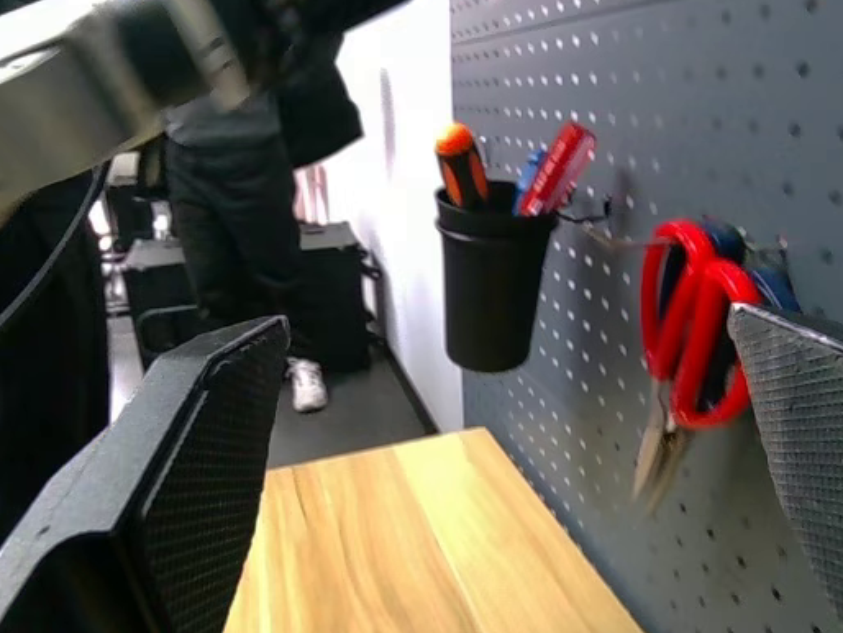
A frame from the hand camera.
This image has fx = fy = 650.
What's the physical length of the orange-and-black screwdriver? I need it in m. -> Roughly 0.053 metres
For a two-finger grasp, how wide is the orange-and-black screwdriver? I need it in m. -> Roughly 0.026 metres
